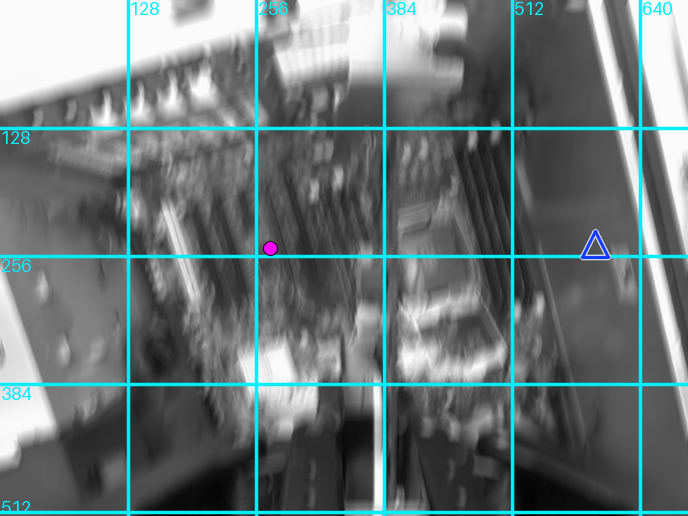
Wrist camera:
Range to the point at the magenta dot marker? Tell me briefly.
14.2 inches or so.
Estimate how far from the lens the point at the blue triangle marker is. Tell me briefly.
Depth: 10.8 inches.
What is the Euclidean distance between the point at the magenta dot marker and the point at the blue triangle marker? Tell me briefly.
~9.5 inches
